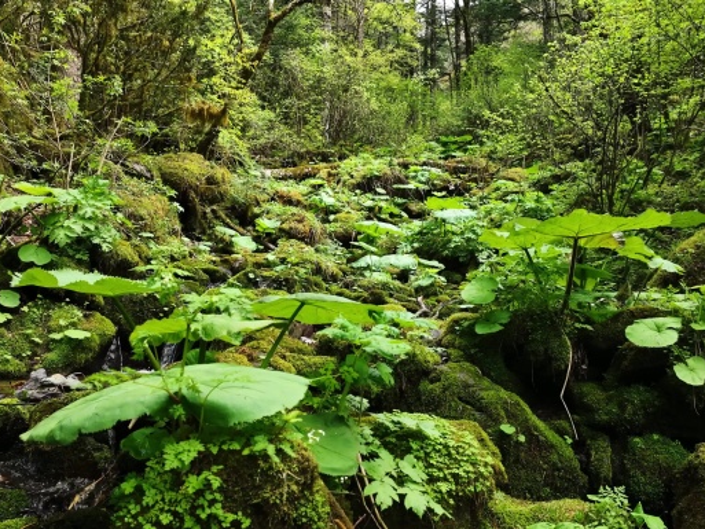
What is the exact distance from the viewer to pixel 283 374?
7.33 feet

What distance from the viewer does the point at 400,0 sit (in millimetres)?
21638

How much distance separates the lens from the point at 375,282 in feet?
22.5

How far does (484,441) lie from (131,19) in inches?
306

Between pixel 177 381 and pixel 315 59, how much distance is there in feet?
47.7

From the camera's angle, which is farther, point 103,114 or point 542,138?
point 542,138

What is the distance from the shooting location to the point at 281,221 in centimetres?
936

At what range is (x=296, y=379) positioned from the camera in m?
2.16

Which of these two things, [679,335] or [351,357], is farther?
[679,335]

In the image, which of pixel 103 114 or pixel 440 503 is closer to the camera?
pixel 440 503

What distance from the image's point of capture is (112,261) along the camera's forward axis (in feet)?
19.7

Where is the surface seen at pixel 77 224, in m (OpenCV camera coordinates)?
(-2.81, -0.41, 5.44)

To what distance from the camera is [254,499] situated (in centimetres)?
208

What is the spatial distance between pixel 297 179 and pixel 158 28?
17.3ft

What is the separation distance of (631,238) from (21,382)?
5.23 m

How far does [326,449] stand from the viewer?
2.47 metres

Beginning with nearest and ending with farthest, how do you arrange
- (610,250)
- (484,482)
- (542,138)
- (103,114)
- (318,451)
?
(318,451) → (484,482) → (610,250) → (103,114) → (542,138)

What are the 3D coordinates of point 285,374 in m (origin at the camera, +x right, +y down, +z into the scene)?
(-0.29, 0.47, 2.25)

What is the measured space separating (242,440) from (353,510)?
2.89ft

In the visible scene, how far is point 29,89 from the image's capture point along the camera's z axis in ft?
22.5

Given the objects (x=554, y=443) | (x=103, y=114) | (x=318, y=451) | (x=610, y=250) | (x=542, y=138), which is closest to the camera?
(x=318, y=451)

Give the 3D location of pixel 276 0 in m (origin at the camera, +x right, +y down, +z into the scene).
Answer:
(-2.56, -8.95, 18.07)

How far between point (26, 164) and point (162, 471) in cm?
611
